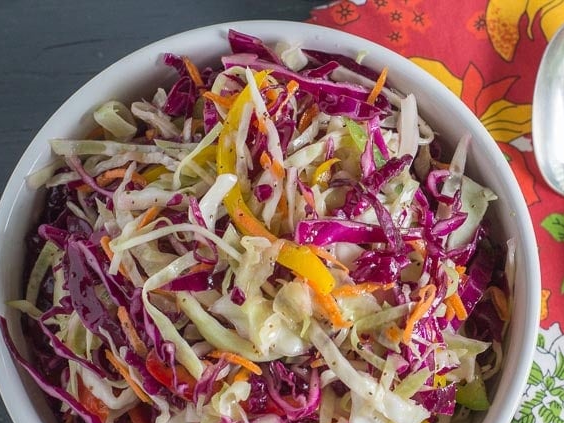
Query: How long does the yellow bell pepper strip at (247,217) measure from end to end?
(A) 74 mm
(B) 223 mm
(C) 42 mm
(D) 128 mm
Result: A
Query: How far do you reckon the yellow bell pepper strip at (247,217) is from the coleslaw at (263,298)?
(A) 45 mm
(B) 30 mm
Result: B
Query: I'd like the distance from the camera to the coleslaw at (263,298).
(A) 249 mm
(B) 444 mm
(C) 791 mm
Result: B
